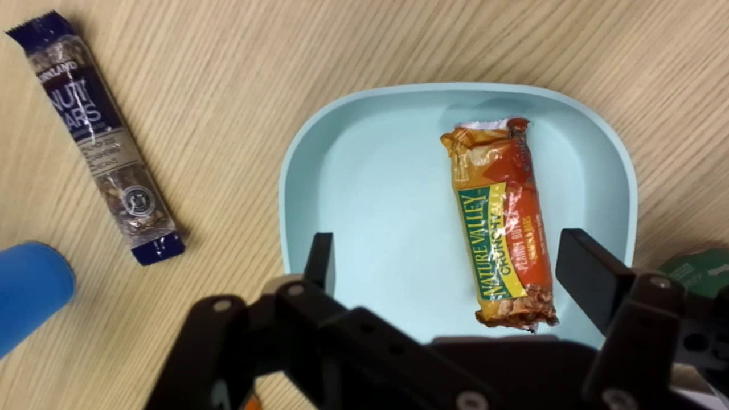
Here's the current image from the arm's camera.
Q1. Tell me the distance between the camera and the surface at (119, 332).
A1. Approximately 33.7 cm

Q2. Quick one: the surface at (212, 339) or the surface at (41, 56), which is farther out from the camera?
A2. The surface at (41, 56)

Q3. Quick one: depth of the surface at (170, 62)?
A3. Approximately 26.4 cm

